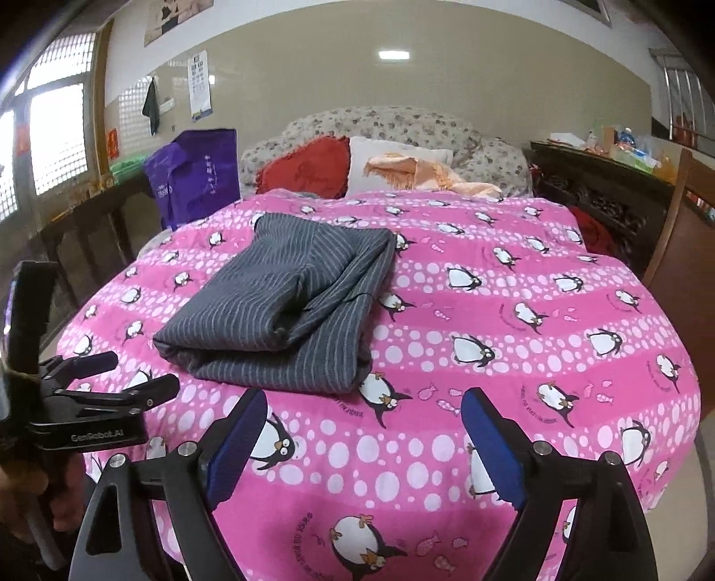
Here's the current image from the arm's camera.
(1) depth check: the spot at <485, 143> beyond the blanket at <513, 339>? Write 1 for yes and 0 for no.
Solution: 1
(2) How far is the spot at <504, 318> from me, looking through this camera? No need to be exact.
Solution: 33 cm from the camera.
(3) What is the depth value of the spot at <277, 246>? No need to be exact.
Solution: Its depth is about 40 cm.
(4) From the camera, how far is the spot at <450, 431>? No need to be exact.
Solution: Estimated at 21 cm.
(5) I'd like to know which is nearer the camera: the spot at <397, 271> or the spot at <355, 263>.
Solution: Closer: the spot at <355, 263>
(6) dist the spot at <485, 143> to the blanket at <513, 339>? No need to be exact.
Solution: Estimated: 106 cm.
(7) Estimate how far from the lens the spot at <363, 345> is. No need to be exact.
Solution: Looks like 28 cm.
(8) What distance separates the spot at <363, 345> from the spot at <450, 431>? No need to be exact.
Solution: About 12 cm, straight-line.
